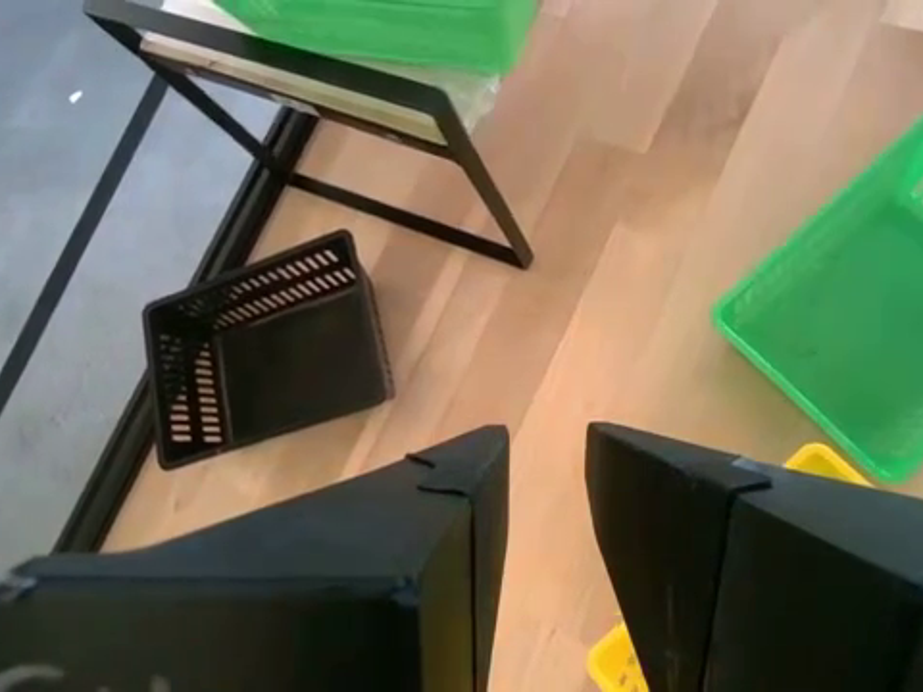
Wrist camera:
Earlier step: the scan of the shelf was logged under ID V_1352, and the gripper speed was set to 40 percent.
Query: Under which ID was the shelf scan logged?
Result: The shelf scan was logged under ID V_1352.
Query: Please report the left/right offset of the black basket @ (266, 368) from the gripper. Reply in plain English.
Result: Best guess: 170 mm left.
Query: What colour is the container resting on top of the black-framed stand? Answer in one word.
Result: Green
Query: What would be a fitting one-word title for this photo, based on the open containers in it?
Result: Baskets
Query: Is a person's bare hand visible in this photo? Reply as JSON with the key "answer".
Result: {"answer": "no"}
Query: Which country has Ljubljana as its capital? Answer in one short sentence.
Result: Ljubljana is the capital of Slovenia.
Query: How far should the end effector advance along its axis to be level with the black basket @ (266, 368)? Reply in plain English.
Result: 323 mm from the fingertips.
